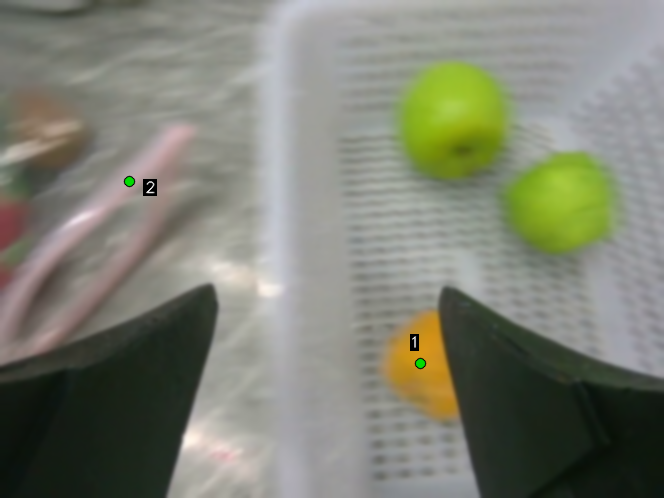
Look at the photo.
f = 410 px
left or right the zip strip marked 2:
left
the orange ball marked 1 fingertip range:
5.3 inches
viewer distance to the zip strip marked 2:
12.4 inches
